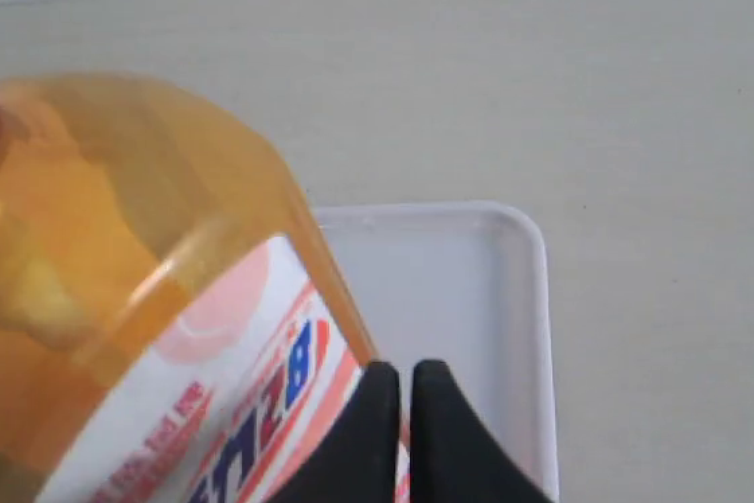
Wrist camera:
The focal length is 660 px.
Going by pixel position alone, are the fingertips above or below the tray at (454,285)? The fingertips appear below the tray at (454,285) in the image.
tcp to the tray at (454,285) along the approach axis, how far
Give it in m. 0.198 m ahead.
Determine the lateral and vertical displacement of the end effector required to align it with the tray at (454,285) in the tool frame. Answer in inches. It's 1.0 in right and 2.7 in down.
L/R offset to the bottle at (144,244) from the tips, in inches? Looks like 1.6 in left.
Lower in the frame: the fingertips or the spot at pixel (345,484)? The spot at pixel (345,484) is lower in the frame.
